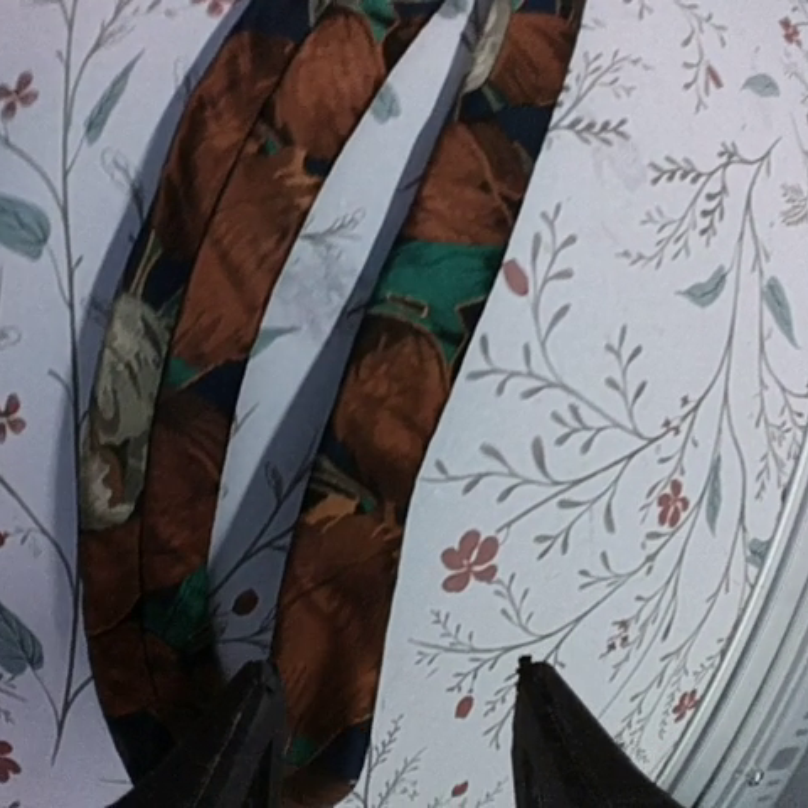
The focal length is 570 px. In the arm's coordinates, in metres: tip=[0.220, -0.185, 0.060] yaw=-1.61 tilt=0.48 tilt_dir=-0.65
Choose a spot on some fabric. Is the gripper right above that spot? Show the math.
Fabric: pixel (297, 74)
Spot straight below the gripper: (355, 611)
Offset right in the picture ~ -0.011 m
Offset up in the picture ~ 0.132 m
Picture right, in the arm's axes = (cos(yaw), sin(yaw)) = (cos(-1.61), sin(-1.61)) = (-0.039, -0.999)
Picture up, in the arm's axes = (-sin(yaw), cos(yaw)) = (0.999, -0.039)
Move = offset right * picture right + offset up * picture up = -0.011 * (-0.039, -0.999) + 0.132 * (0.999, -0.039) = (0.132, 0.006) m
Target = tip + move = (0.220, -0.185) + (0.132, 0.006) = (0.352, -0.179) m
Length of the move = sqrt(0.132**2 + 0.006**2) = 0.132 m
Lined up (within 0.02 m)? 0.132 >= 0.02, so no
